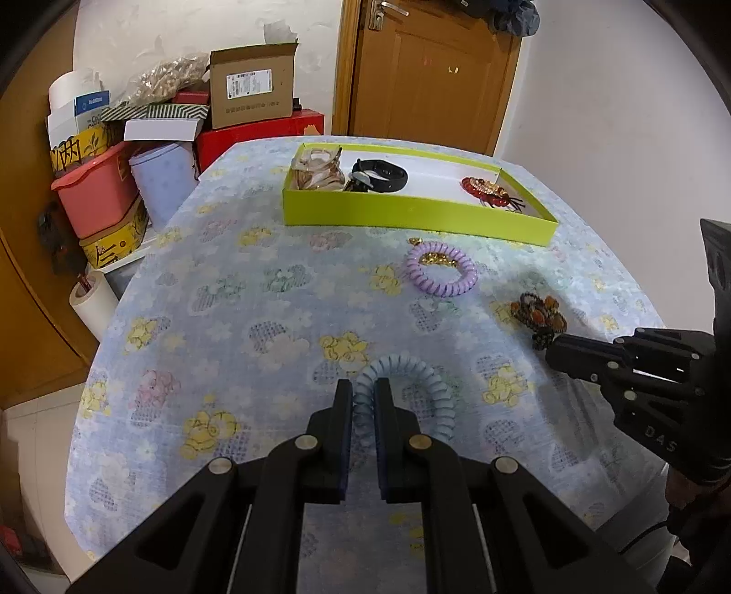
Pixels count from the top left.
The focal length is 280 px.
Query: Which of these two is further from the camera: the lime green tray seen at (411, 215), the pale blue flowered cloth seen at (256, 320)?
Result: lime green tray
Query: Which of these two is further from the camera: the spot at (181, 305), the cardboard box seen at (251, 89)?
Result: cardboard box seen at (251, 89)
Query: Which of these two is further from the camera: the spot at (507, 355), the spot at (326, 520)?
Result: spot at (507, 355)
Query: Which of these two is further from the camera: the spot at (172, 242), the spot at (316, 116)?
Result: spot at (316, 116)
Query: please estimate depth for the spot at (410, 389)
In centimeters, please. Just the number.
Result: 13.9
